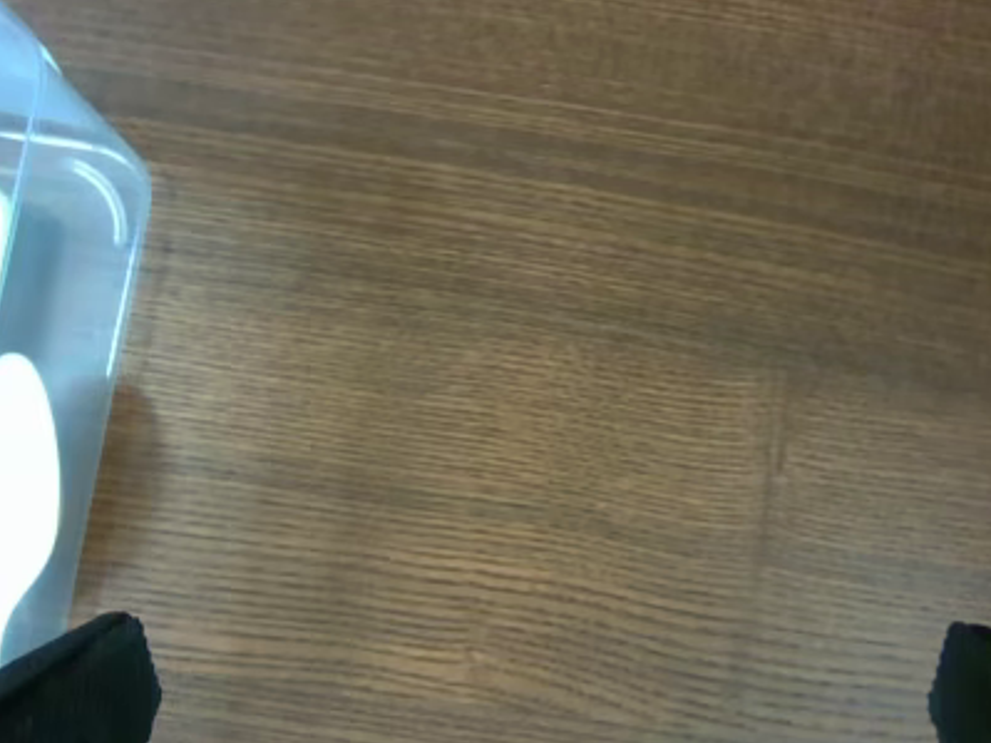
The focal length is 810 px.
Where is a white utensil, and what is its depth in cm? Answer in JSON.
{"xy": [11, 480], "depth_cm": 19.8}
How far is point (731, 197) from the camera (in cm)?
24.0
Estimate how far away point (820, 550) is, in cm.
22.6
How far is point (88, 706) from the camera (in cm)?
8.2
